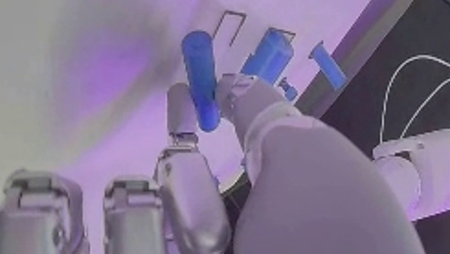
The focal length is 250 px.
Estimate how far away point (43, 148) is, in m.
0.103
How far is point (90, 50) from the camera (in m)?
0.091
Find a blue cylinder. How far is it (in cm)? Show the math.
Location: (274, 50)
Opposite edges: (256, 49), (284, 68)
Size in the image = √((284 − 256)² + (68 − 49)²) = 34 px
Real size ≈ 2.1 cm
Depth = focal length × real size ÷ size in the image = 250 × 2.1 ÷ 34 = 15.4 cm
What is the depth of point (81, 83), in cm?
9.8
